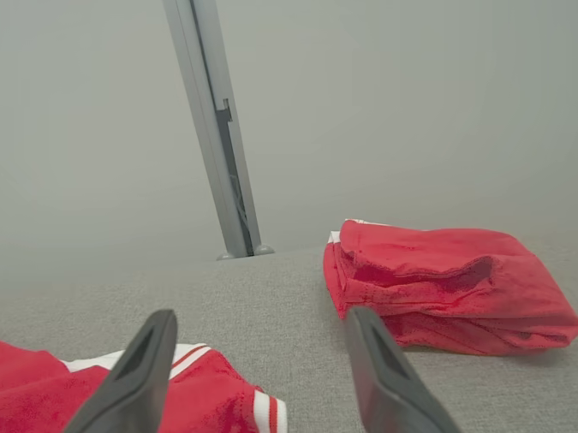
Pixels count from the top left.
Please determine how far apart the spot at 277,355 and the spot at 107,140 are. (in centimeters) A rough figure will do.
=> approx. 55 centimeters
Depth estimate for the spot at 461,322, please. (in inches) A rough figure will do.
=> approx. 11 inches
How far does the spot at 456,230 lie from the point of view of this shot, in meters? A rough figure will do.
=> approx. 0.35 meters
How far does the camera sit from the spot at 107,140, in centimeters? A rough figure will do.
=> approx. 70 centimeters
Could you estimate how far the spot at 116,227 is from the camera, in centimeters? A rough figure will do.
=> approx. 76 centimeters
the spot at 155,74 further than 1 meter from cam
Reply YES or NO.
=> NO
